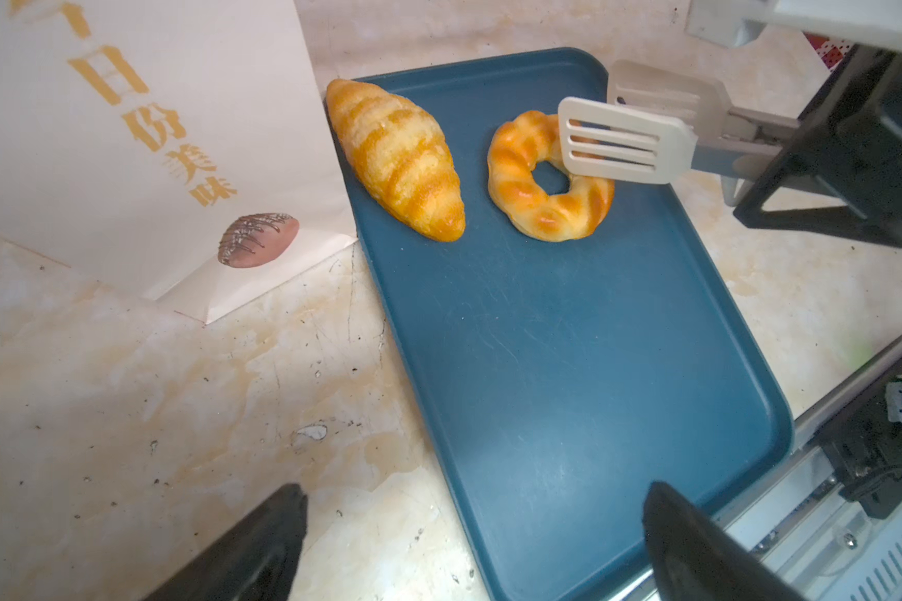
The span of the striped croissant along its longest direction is 11.3 cm.
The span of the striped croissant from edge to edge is 6.5 cm.
